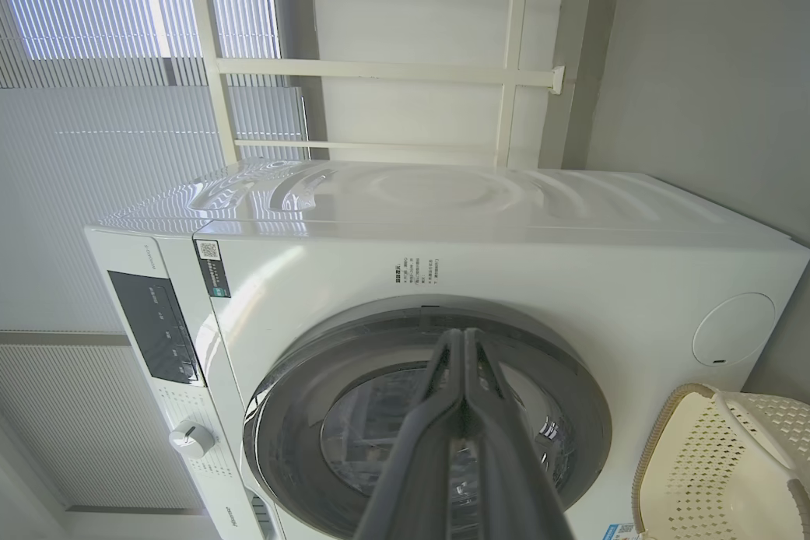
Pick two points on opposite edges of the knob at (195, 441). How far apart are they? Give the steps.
Real span ~ 5.0 cm
Endpoints: (179, 424), (205, 453)
Span in pixels = sqrt((205 - 179)**2 + (453 - 424)**2) = 39 px
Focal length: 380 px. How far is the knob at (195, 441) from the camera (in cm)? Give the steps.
Depth = focal length * real span / span in pixels = 380 * 5.0 / 39 = 48.7 cm
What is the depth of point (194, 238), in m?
0.365
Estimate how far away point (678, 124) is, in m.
0.694
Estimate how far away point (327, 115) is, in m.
1.096
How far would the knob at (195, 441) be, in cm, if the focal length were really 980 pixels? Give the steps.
Depth = focal length * real span / span in pixels = 980 * 5.0 / 39 = 125.6 cm
